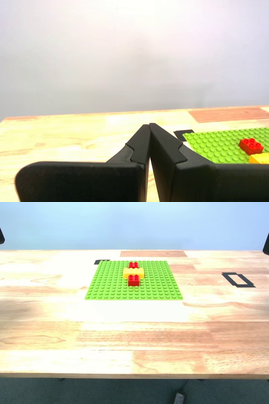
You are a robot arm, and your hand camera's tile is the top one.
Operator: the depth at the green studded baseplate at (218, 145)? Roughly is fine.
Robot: 39 centimeters
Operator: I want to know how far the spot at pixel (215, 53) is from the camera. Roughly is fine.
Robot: 105 centimeters
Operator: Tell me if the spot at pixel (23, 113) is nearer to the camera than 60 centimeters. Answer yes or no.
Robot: no
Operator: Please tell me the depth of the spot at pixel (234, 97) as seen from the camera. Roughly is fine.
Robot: 121 centimeters
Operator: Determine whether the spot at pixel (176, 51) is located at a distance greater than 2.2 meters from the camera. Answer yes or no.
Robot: no
